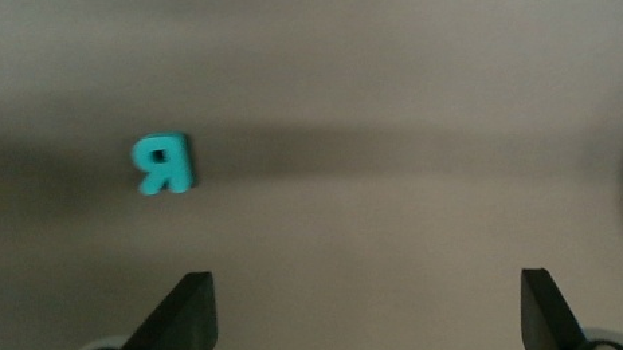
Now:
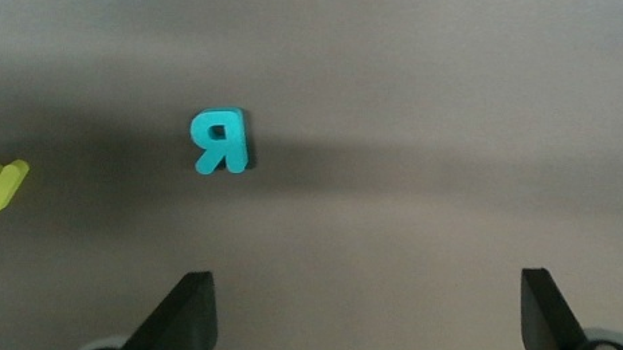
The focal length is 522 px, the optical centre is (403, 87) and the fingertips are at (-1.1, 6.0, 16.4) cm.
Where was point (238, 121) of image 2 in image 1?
[180, 145]
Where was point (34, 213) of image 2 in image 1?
out of view
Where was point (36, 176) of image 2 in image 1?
out of view
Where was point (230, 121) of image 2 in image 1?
[171, 145]
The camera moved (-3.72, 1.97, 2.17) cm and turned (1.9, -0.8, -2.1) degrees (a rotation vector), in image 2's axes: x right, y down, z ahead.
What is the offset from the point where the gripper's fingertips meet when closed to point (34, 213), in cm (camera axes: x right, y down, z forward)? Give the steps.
Match in image 1: out of view, so can't triangulate
Depth: about 27.8 cm
Right of the camera: about -19.9 cm
Down from the camera: about 6.8 cm
From the fingertips = (right, down, depth) - fingertips = (-19.9, 6.8, 27.8) - (-1.1, 6.0, 16.4) = (-18.8, 0.8, 11.4) cm
Between the fingers? no
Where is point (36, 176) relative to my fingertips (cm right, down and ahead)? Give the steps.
Match in image 1: out of view, so can't triangulate
Depth: about 27.2 cm
Right of the camera: about -19.4 cm
Down from the camera: about 4.7 cm
From the fingertips = (right, down, depth) - fingertips = (-19.4, 4.7, 27.2) - (-1.1, 6.0, 16.4) = (-18.3, -1.3, 10.8) cm
Between the fingers? no
